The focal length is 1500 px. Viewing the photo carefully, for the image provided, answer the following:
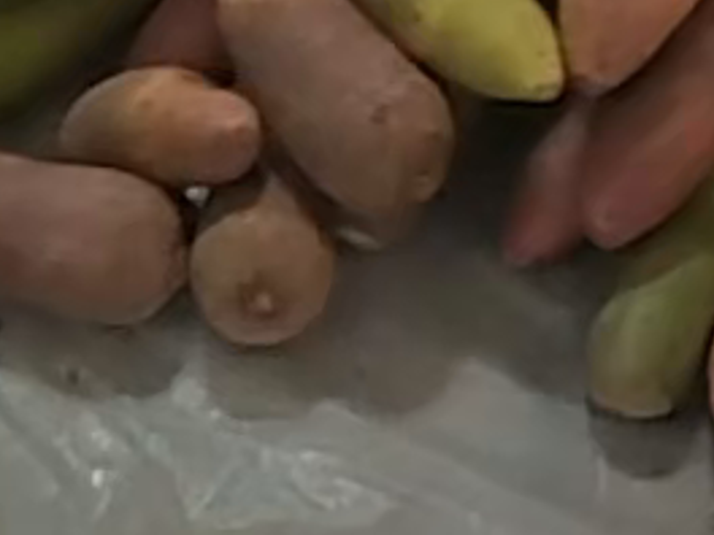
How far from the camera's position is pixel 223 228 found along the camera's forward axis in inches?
26.93

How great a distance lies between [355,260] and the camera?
0.771 metres

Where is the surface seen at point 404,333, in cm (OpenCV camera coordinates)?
(2.3, 3.3, 74.5)

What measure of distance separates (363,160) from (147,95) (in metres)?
0.109

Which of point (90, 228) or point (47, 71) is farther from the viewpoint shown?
point (47, 71)

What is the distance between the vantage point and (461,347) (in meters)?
0.739

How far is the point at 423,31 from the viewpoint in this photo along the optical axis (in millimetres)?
693

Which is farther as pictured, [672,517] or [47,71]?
[47,71]

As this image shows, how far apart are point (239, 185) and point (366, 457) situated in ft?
0.468

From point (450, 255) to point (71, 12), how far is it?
0.229 m

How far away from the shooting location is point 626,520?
0.687 meters

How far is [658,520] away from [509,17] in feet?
0.775

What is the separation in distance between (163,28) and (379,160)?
6.74 inches

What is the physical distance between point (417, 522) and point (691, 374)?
14.8cm

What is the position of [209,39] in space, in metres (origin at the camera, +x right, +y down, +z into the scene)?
(-0.076, -0.117, 0.777)

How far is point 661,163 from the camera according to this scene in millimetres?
683

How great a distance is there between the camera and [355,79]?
68.2cm

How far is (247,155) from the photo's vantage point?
0.687m

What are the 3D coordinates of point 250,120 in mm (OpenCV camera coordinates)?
(-48, -66, 679)

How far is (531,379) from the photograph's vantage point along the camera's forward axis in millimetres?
729

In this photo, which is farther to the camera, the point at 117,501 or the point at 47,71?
the point at 47,71
